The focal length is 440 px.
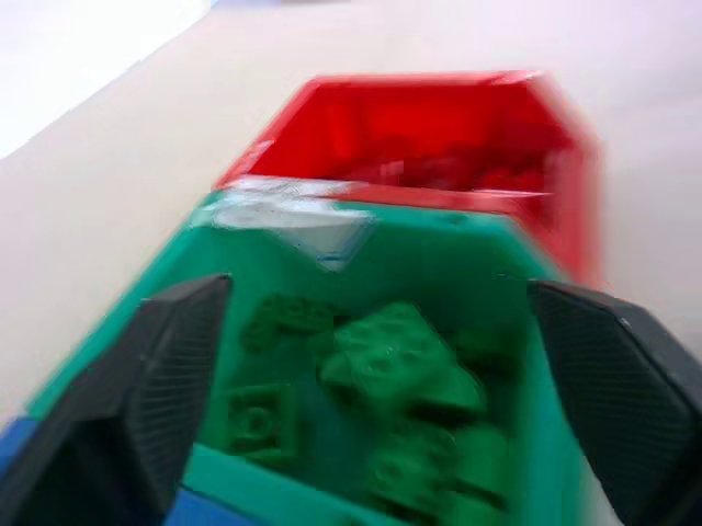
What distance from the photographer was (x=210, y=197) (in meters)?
0.212

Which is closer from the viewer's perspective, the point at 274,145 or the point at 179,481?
the point at 179,481

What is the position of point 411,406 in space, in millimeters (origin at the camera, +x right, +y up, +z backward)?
(23, -55, -167)

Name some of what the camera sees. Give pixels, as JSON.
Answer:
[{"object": "red plastic bin", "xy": [439, 121]}]

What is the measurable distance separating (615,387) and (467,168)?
21.1cm

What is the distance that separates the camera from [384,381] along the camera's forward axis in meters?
0.167

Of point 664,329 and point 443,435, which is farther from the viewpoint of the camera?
point 443,435

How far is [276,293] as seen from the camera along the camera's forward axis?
8.79 inches

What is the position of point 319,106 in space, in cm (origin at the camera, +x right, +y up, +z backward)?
(-2.0, 10.3, -28.1)

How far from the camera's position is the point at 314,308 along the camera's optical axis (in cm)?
21.8

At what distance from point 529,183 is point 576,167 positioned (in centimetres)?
2.5

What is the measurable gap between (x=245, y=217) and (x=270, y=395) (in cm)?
8.0

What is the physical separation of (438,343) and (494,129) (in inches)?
5.87

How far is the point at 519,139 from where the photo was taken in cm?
25.5

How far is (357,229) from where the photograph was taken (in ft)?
0.598

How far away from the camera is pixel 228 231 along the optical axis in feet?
0.666

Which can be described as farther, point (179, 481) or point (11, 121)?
point (11, 121)

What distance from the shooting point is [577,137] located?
0.789 feet
